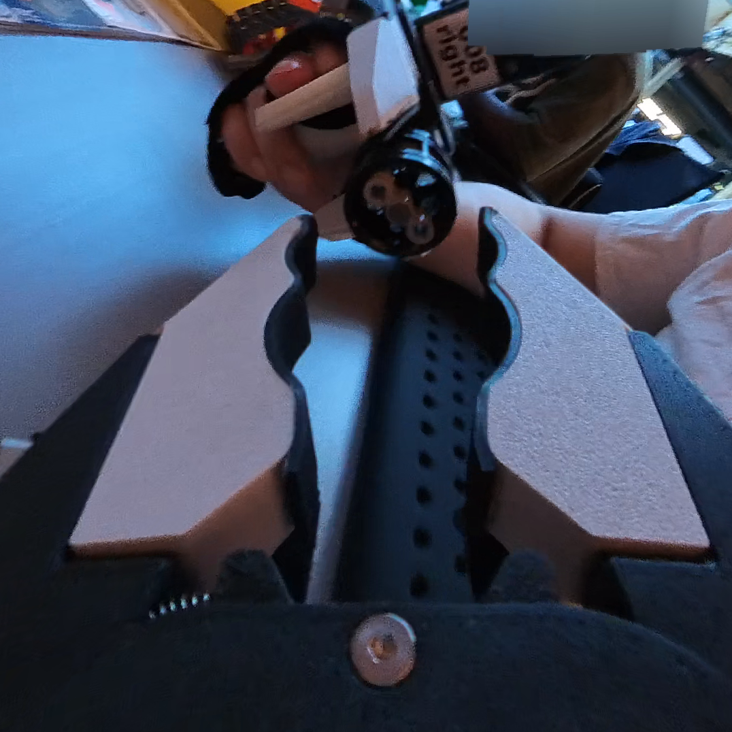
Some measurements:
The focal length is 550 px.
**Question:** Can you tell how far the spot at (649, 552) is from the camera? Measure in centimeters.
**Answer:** Roughly 6.5 centimeters from the viewpoint.

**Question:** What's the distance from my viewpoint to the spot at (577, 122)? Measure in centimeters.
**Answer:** Roughly 98.5 centimeters from the viewpoint.

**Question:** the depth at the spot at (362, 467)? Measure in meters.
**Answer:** The spot at (362, 467) sits about 0.275 meters away.

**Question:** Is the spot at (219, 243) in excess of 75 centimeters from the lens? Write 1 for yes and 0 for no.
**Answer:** 0

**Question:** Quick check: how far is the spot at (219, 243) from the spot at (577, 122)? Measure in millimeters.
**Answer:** 938 millimeters

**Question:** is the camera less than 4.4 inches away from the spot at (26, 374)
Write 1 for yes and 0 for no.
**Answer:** 0

